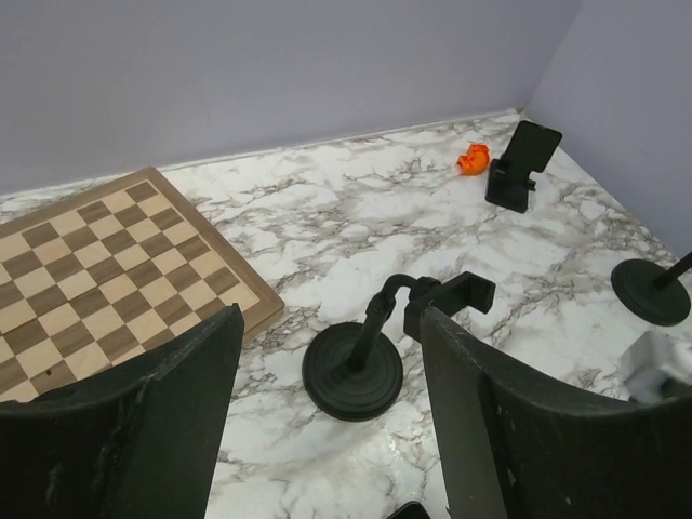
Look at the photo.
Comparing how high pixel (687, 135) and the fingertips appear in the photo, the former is higher.
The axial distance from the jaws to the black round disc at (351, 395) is 10 centimeters.
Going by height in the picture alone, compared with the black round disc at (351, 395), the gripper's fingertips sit higher.
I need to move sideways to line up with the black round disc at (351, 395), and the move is 1 centimeter right.
